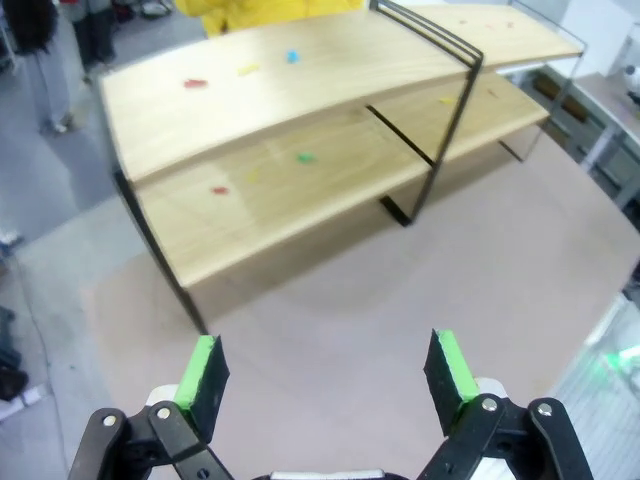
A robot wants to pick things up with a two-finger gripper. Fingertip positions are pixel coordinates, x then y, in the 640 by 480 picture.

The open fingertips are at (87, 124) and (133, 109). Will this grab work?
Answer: No

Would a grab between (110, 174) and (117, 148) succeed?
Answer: No

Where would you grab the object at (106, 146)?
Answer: [[94, 163], [129, 146]]

